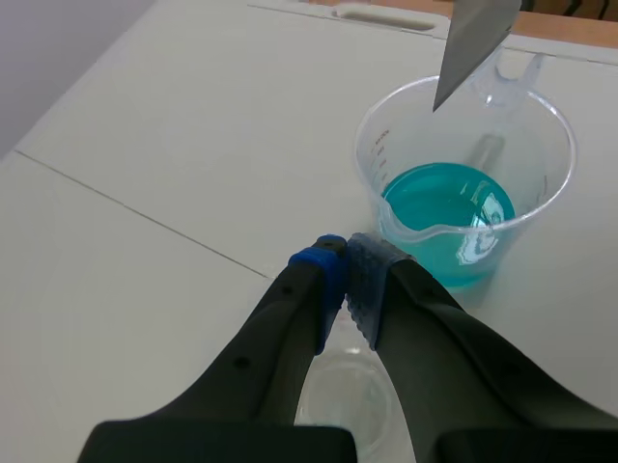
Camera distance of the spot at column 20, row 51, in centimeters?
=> 47.5
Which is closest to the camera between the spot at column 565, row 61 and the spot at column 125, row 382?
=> spot at column 125, row 382
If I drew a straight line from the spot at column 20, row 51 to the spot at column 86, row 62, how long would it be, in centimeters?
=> 8.2
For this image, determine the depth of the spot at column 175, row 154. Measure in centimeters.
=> 33.4
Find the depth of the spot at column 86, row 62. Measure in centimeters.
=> 54.3
